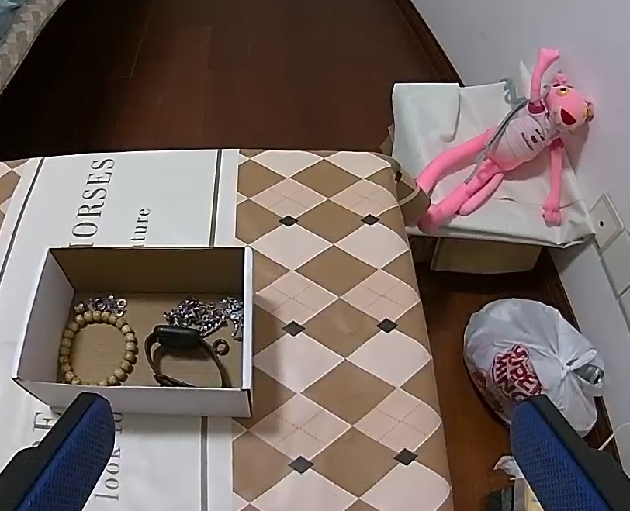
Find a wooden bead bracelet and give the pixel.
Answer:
(98, 343)

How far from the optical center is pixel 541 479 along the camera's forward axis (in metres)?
0.09

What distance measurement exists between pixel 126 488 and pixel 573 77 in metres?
0.96

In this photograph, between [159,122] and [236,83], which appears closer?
[159,122]

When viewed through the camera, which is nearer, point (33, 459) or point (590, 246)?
point (33, 459)

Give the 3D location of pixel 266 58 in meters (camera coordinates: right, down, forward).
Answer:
(-0.153, -0.626, 1.429)

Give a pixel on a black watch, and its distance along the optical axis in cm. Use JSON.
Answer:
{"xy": [185, 351], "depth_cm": 39.3}

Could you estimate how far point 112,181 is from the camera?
0.50m

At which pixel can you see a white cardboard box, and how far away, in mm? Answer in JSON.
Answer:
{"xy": [137, 399], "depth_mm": 322}

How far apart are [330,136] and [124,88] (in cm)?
64.4

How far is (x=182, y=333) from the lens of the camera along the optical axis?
1.210ft

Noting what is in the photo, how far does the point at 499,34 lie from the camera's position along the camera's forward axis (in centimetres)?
104.9

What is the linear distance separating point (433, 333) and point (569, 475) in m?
0.86

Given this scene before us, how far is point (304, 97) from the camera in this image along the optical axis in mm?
1326

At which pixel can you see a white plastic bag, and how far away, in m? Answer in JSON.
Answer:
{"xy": [533, 363], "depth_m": 0.687}

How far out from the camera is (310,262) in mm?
458

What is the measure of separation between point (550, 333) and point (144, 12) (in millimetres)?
1730

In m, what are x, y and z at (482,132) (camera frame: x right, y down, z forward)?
(0.369, -0.272, 0.986)

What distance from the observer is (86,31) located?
1.50 m

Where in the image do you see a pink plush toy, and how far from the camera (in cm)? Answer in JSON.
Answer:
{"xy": [517, 138], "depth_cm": 84.2}

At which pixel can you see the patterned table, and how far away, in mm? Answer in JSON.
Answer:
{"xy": [339, 355], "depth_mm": 404}

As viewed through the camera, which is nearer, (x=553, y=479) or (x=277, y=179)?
(x=553, y=479)

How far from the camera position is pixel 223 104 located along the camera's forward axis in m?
1.28
